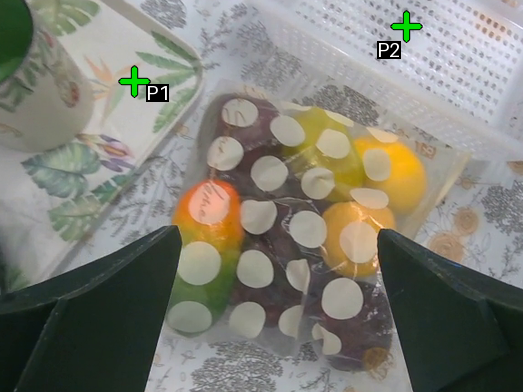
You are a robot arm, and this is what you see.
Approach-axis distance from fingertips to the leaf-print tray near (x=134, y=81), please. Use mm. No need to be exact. Roughly 241mm ahead of the tips.
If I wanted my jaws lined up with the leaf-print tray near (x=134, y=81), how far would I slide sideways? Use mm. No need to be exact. Roughly 152mm to the left for the leaf-print tray near (x=134, y=81).
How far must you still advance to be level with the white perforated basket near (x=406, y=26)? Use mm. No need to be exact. About 338mm, forward only.
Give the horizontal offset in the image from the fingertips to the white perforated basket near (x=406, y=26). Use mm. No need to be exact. Approximately 148mm to the right.
